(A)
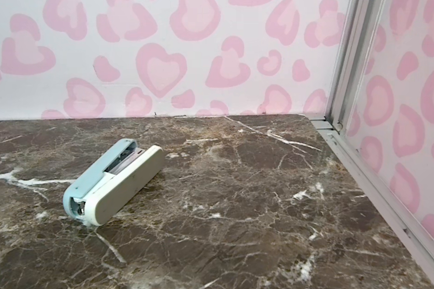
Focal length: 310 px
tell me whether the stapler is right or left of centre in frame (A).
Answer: Left
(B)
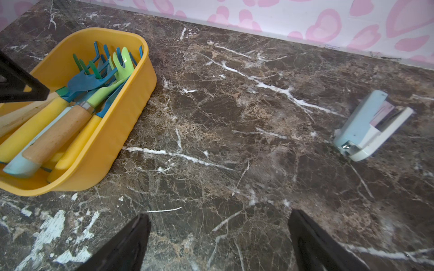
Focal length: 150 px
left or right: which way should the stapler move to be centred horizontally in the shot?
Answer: Left
